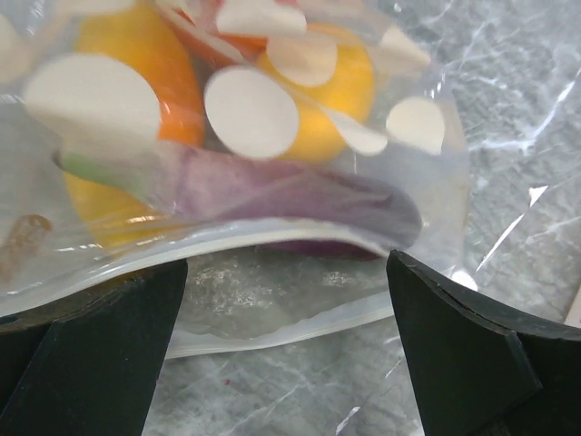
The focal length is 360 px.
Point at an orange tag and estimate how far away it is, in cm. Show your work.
Location: (16, 253)
Edges: (7, 238), (33, 255)
Span in the image = sqrt((33 - 7)^2 + (255 - 238)^2) = 31 px
Physical span: about 1.2 cm
Distance from the camera = focal length * physical span / span in the image = 360 * 1.2 / 31 = 13.9 cm
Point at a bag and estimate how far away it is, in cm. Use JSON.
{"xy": [172, 131], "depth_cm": 13.6}
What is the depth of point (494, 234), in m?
0.25
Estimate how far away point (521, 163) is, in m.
0.27
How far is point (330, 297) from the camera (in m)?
0.20
